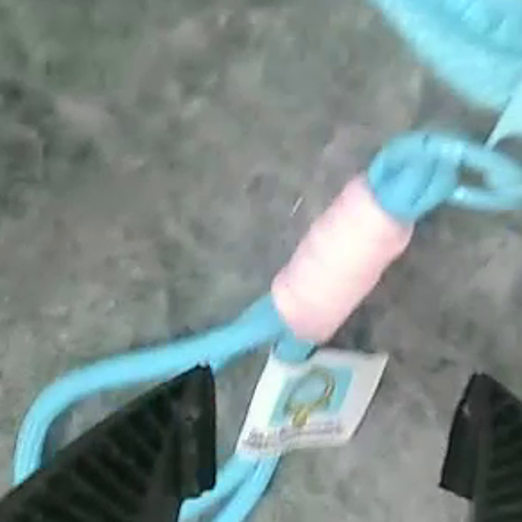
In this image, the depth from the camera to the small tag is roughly 7.2 inches.
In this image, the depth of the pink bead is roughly 6.4 inches.
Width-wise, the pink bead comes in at 0.7 inches.
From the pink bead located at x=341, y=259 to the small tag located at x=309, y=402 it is 1.5 inches.
